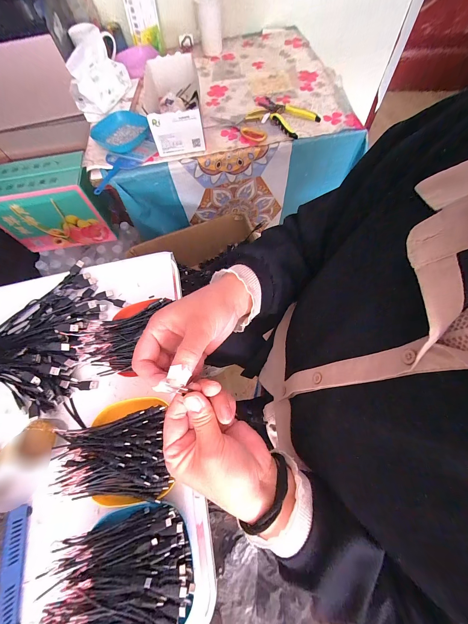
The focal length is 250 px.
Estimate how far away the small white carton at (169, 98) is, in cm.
62.5
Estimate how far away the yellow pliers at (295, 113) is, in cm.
64.9
